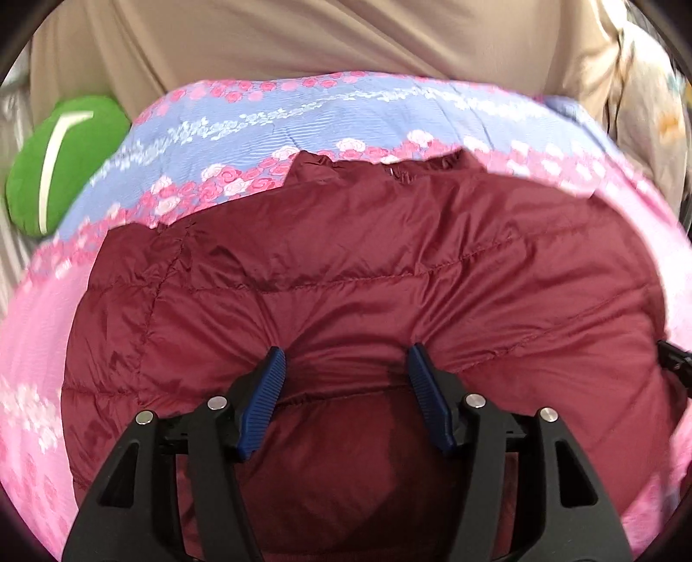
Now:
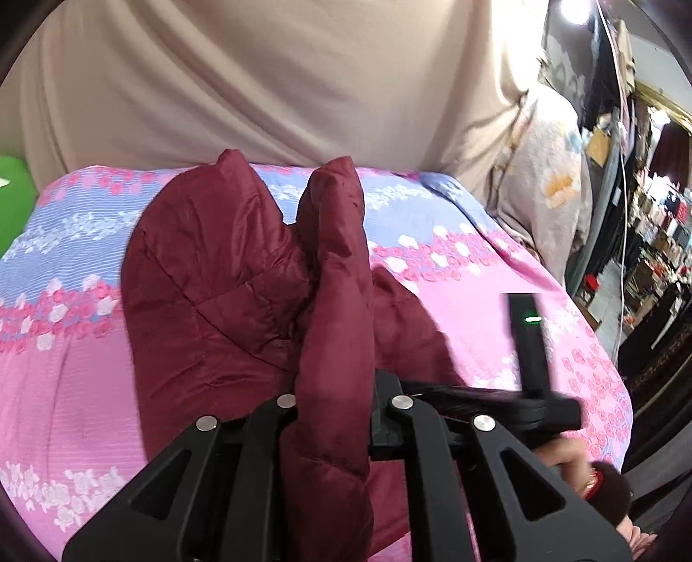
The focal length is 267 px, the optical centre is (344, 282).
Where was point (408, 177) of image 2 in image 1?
[534, 99]
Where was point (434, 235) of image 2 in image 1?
[572, 152]
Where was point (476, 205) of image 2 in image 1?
[601, 131]
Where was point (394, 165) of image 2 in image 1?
[521, 86]
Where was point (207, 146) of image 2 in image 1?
[334, 53]
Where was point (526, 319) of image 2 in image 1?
moved
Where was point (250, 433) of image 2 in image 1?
on the gripper
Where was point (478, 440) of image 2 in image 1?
on the gripper
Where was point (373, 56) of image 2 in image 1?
out of view
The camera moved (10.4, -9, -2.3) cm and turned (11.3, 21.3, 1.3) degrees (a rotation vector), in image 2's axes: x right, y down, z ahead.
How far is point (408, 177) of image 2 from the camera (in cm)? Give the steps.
In image 1: (534, 99)
Lens distortion: too large to triangulate
Depth by eye ≈ 71.4 cm
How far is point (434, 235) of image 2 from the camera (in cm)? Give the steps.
In image 1: (572, 152)
Lens distortion: too large to triangulate
Depth by eye ≈ 54.8 cm
